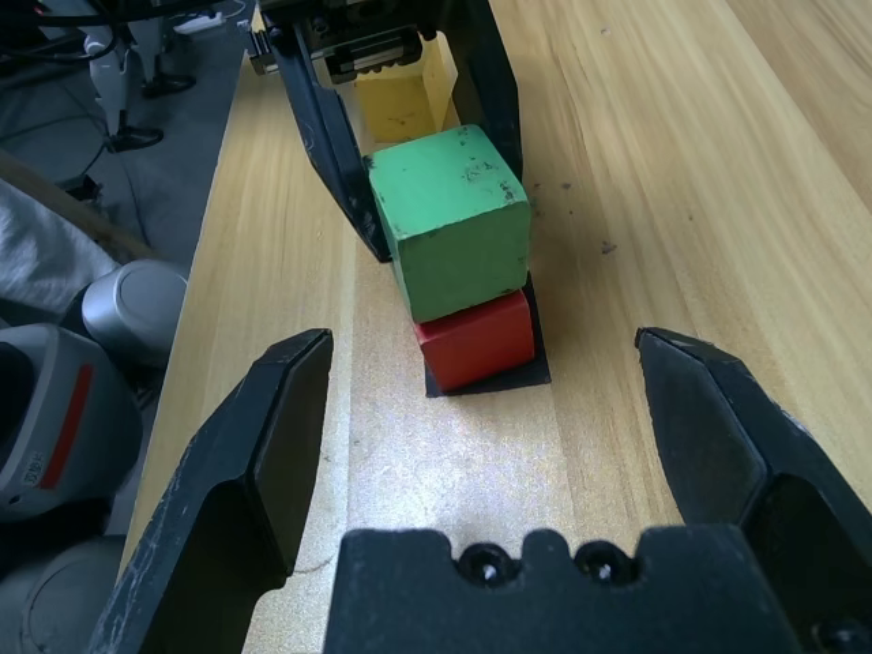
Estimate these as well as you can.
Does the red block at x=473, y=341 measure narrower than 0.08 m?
Yes.

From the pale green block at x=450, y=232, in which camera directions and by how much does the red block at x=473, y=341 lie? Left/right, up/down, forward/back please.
Right by 0.010 m, then down by 0.032 m, then forward by 0.036 m.

